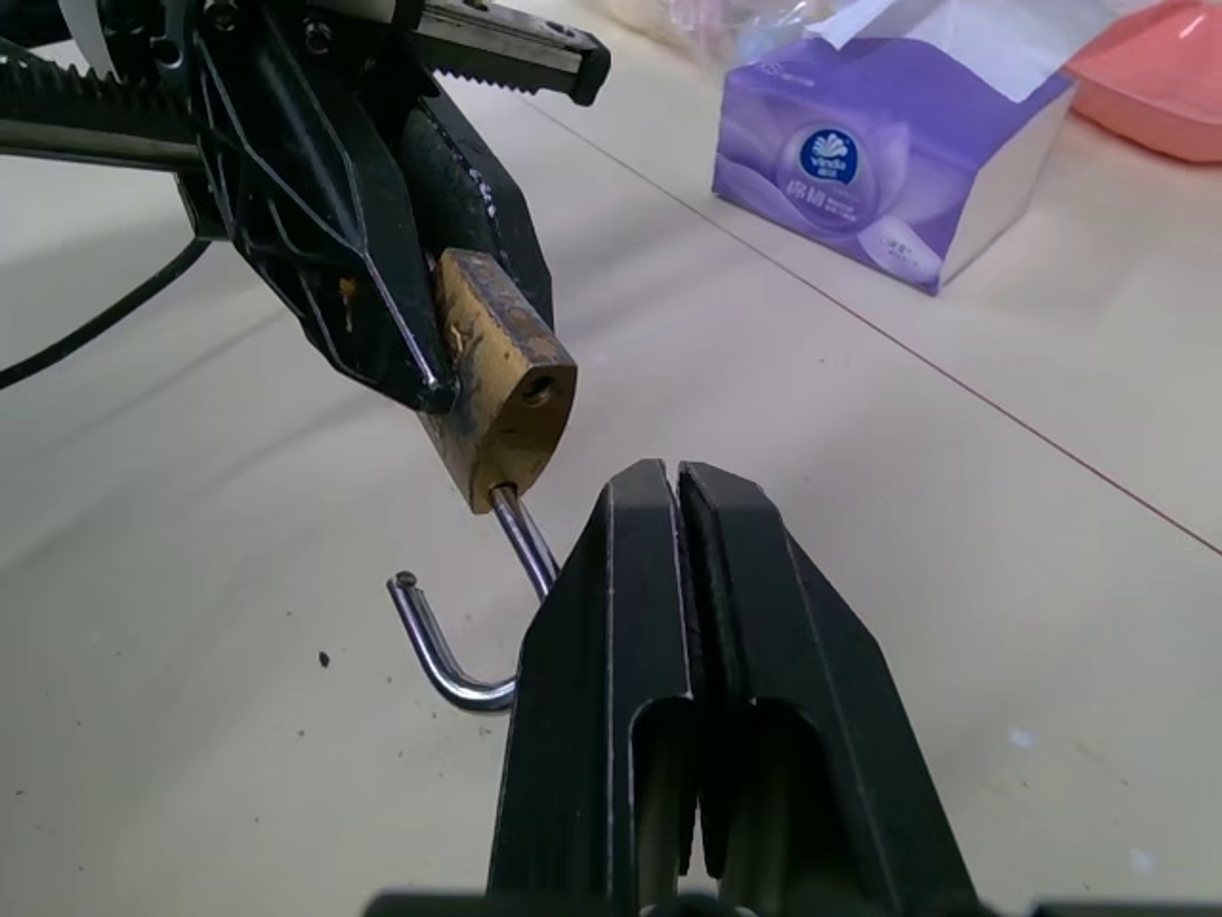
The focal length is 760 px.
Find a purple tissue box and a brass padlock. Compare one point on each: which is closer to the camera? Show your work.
Purple tissue box: at (898, 144), depth ≈ 28.2 cm
Brass padlock: at (503, 398), depth ≈ 8.8 cm
Depths: 8.8 < 28.2
Closer: brass padlock
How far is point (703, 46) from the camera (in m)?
0.409
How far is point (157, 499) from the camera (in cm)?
24.4
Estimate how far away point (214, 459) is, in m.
0.254
